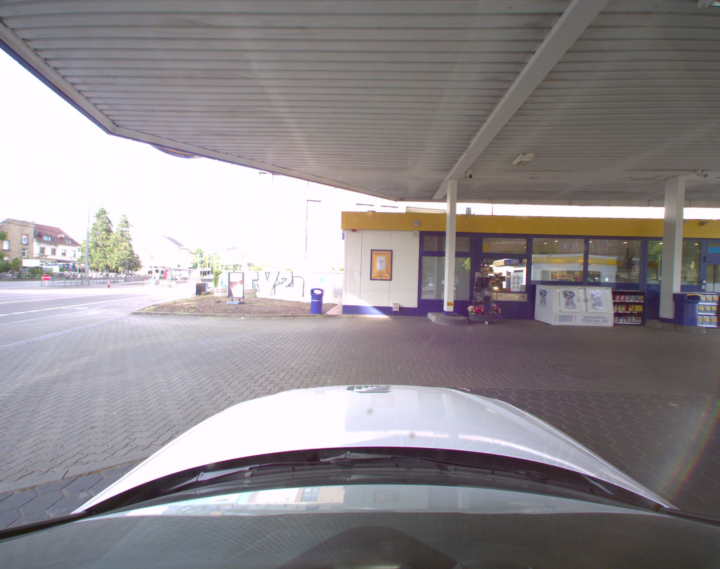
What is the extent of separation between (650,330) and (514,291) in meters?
3.56

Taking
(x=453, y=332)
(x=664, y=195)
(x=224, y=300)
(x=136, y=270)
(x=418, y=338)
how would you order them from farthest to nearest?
(x=136, y=270) → (x=224, y=300) → (x=664, y=195) → (x=453, y=332) → (x=418, y=338)

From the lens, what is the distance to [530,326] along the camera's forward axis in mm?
8004

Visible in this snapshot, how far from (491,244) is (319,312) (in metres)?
7.74

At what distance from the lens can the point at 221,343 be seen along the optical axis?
20.5ft

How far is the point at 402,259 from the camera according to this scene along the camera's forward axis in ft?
30.6

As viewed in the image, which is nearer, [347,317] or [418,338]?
[418,338]

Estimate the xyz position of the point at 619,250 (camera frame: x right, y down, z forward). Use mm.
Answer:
(11592, -1469, 12262)

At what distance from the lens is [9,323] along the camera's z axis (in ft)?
30.9

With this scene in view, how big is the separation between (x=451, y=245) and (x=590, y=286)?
15.4ft

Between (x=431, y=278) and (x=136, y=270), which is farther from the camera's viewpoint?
(x=136, y=270)

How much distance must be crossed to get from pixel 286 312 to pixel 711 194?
16.1m

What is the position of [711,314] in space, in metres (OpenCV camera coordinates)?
(11.13, 0.99, 8.65)

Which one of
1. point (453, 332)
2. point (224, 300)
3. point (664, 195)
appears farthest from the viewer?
point (224, 300)

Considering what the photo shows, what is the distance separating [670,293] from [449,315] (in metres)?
6.71

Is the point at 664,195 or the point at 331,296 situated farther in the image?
the point at 331,296

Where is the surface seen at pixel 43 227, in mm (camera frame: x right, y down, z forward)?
(-80514, -13656, 67465)

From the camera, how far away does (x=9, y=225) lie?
57.2 m

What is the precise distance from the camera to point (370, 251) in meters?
9.36

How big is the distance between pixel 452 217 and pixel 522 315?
418cm

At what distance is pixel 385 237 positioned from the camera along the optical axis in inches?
368

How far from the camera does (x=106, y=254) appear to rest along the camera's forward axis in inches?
2421

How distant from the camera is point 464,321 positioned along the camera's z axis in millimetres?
7900
